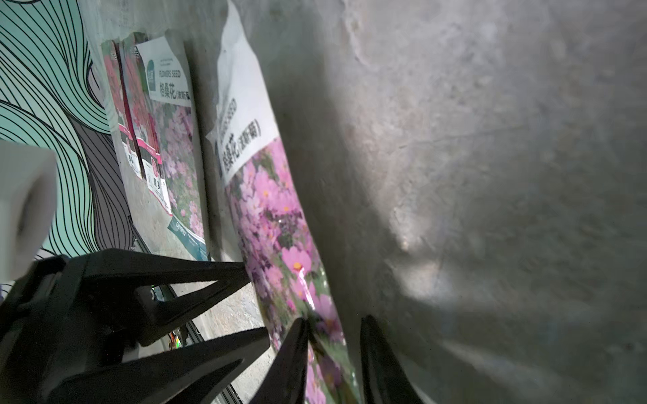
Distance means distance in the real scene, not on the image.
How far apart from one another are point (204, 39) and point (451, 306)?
0.177m

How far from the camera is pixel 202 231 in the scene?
0.636 ft

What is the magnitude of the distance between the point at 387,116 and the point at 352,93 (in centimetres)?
1.5

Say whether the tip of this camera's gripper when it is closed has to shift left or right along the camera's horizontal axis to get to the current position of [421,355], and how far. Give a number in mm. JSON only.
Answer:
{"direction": "right", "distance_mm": 32}

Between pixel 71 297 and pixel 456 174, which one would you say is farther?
pixel 71 297

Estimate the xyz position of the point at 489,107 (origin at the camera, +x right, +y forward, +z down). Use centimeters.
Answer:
(3.8, 5.5, -2.1)

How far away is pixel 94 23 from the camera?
1.163 feet

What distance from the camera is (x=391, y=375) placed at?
0.215 feet

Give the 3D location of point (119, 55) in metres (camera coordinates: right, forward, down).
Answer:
(-0.253, 0.273, -0.162)

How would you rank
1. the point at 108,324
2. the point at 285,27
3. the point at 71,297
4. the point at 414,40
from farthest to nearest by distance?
1. the point at 108,324
2. the point at 71,297
3. the point at 285,27
4. the point at 414,40

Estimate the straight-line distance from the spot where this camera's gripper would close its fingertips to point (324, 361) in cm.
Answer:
1.6

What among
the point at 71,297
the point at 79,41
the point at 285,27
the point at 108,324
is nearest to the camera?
the point at 285,27

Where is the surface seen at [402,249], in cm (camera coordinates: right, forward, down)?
(2.5, 7.8, 1.6)

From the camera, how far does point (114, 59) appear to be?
0.290 meters

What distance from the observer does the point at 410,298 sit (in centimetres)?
8.0

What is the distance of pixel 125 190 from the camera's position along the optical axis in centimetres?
53.1

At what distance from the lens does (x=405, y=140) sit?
0.226 feet

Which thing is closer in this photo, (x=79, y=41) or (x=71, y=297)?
(x=71, y=297)

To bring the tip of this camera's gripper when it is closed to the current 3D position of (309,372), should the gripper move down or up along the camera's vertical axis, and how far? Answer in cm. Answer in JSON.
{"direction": "down", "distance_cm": 2.5}

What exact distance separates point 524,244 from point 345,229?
0.180 ft

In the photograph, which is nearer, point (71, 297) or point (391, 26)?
point (391, 26)

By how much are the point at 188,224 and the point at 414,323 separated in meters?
0.208

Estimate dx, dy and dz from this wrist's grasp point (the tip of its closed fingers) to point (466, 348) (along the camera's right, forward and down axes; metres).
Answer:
(0.042, -0.025, -0.008)

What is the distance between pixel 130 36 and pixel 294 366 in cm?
30.9

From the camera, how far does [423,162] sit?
0.067m

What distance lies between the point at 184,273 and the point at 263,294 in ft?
0.169

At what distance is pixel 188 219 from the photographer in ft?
0.683
